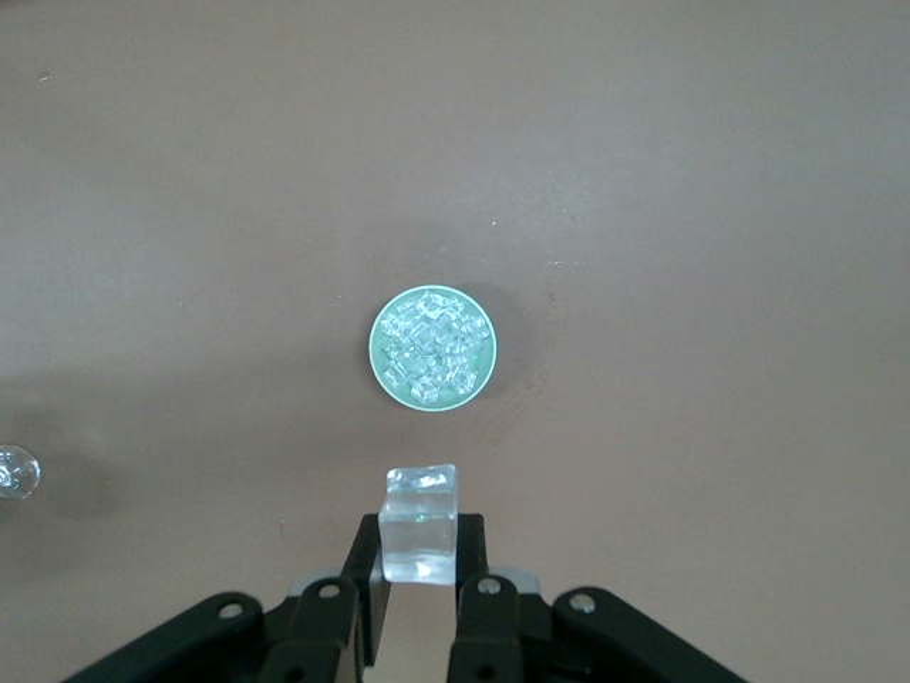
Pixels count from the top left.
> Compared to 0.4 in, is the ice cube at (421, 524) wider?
Yes.
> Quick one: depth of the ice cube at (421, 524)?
5.6 in.
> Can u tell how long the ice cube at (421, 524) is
1.3 in.
